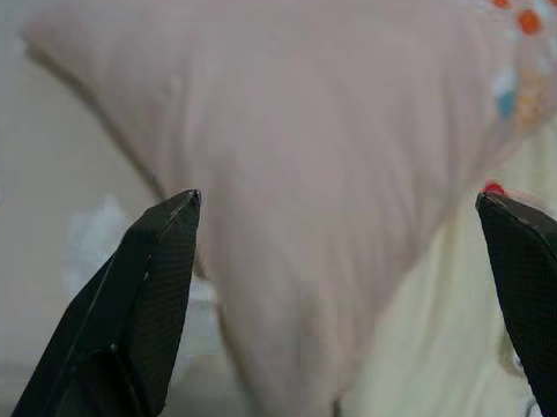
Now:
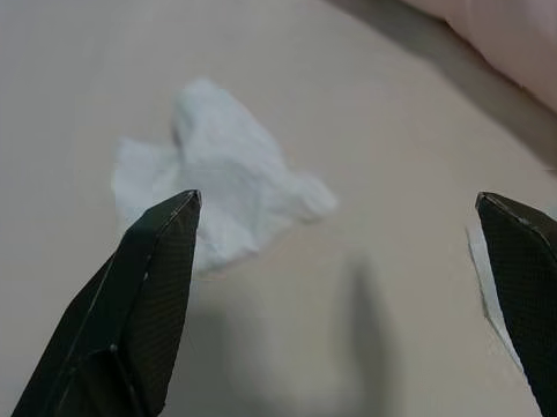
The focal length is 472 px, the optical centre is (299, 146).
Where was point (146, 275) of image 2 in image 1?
on the gripper
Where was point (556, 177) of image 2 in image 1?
[138, 173]
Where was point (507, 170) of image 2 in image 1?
[115, 168]
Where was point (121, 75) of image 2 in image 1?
out of view
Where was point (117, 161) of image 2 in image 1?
out of view
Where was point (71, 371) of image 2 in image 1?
on the gripper
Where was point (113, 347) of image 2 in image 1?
on the gripper
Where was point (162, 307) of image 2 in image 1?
on the gripper
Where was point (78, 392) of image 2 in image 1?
on the gripper
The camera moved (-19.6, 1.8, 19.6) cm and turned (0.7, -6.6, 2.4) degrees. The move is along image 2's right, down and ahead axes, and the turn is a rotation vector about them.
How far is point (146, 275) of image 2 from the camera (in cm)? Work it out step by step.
Match in image 1: it moves with the camera, so can't triangulate
Depth ≈ 7.6 cm
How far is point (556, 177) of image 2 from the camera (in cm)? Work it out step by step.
Match in image 1: (138, 173)
Lens distortion: small
With the camera's turn undone = (138, 173) rotated by (-0.7, 6.6, -2.4) degrees = (198, 183)
Shift in x = 198 - 556 = -358 px
Pixels from centre = 198 - 299 = -101 px
Depth = (focal length * move right - pixels from centre * move ahead) / shift = (472 * (-19.6) - (-101) * 19.6) / (-358) = (-9251.2 - (-1979.6)) / (-358) = -7271.6 / (-358) = 20.3 cm
